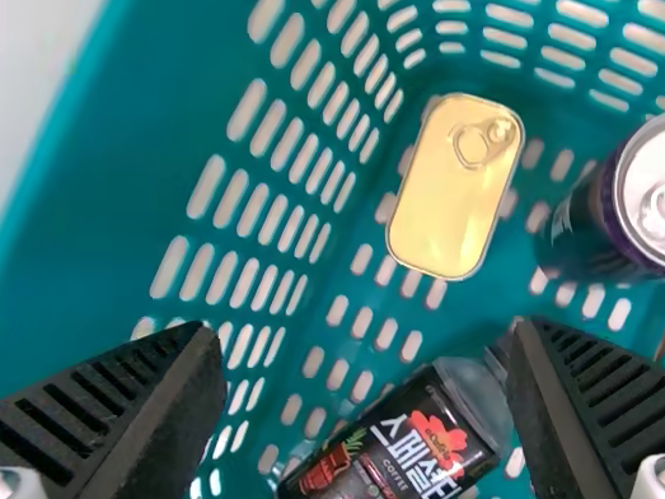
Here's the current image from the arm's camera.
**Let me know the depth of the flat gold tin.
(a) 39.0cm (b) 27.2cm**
b

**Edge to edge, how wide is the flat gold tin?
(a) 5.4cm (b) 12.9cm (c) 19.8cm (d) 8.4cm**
a

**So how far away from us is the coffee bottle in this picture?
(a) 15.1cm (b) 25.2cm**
b

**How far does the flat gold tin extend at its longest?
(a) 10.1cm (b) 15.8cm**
a

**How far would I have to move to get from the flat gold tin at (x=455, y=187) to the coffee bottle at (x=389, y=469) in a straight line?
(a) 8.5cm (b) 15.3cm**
b

